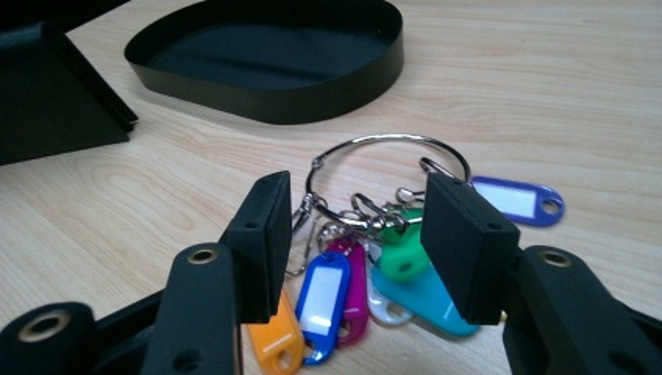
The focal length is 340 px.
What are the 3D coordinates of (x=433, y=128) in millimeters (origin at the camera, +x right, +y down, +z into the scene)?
(65, -37, 216)

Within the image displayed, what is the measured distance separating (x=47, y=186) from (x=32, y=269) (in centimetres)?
8.2

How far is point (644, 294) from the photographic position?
0.129 meters

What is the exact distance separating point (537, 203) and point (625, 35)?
0.186m

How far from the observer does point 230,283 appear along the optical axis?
62 millimetres

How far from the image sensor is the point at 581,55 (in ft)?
0.780

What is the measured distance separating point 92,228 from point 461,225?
8.86 inches

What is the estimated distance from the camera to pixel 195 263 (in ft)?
0.220

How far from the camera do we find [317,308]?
14.2 cm

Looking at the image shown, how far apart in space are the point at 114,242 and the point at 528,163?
24.0cm

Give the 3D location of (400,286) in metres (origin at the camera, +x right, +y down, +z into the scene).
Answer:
(0.029, 0.041, 0.140)

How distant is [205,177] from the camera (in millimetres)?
226

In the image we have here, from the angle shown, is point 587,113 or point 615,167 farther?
point 587,113

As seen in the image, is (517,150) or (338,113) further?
(338,113)

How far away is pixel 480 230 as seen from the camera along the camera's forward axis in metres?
0.071

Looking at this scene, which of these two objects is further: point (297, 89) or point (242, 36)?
point (242, 36)

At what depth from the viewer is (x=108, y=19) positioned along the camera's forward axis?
520mm
